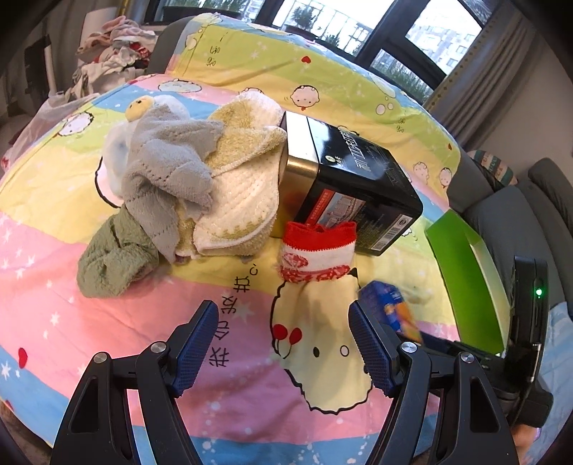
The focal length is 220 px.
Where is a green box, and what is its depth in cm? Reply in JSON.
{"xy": [458, 272], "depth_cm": 27.7}
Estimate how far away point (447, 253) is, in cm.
30.7
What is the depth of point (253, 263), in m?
0.19
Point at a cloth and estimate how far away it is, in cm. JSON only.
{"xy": [120, 254], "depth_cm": 11.0}
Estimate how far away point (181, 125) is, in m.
0.13
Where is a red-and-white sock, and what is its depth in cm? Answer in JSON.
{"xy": [313, 252], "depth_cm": 17.6}
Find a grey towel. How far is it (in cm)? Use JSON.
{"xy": [170, 147], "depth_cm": 12.0}
